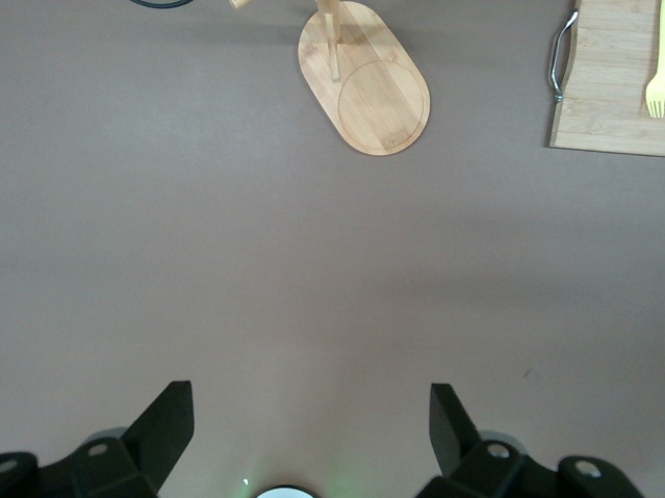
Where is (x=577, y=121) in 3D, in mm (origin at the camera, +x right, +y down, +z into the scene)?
(341, -178, 557)

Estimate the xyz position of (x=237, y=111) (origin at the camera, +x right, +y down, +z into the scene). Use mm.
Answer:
(-136, -197, 582)

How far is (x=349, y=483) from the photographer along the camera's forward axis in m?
0.703

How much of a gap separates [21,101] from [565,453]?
1.027 metres

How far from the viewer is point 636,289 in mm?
618

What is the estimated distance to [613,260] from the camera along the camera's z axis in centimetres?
61.0

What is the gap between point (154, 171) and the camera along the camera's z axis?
0.602m

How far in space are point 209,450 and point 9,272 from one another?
0.437m

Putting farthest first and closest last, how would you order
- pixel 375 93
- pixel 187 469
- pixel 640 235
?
pixel 187 469, pixel 640 235, pixel 375 93

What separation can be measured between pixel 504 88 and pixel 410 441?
0.579m

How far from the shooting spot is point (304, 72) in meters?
0.559

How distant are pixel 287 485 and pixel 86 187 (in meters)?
0.598

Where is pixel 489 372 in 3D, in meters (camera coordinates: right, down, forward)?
(0.257, 0.203, 0.653)

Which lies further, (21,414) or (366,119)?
(21,414)

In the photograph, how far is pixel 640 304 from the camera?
623mm

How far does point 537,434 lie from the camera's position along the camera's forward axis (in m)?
0.674

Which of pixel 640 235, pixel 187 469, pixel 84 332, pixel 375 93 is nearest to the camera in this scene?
pixel 375 93

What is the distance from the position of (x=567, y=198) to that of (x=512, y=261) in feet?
0.400

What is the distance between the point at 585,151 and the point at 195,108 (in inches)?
22.37

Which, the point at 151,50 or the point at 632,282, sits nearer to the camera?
the point at 151,50

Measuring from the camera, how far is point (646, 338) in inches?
24.96

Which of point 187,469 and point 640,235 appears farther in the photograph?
point 187,469

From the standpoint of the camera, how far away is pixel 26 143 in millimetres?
598
